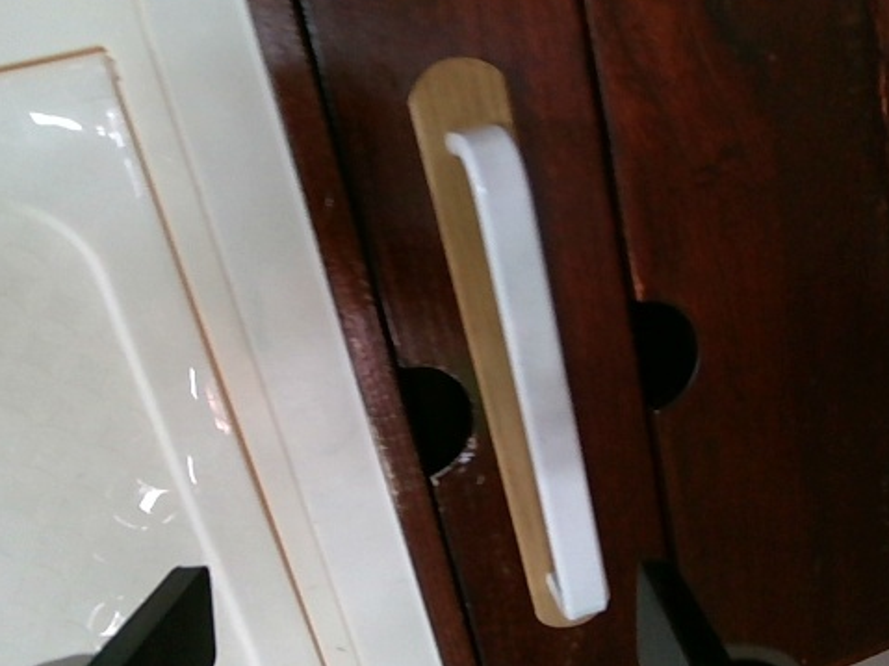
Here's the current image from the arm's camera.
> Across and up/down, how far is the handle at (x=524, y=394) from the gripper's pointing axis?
Right: 27 millimeters, up: 20 millimeters.
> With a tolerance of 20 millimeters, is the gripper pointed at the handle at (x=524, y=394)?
No.
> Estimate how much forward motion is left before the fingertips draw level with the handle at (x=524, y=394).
Roughly 48 millimeters.
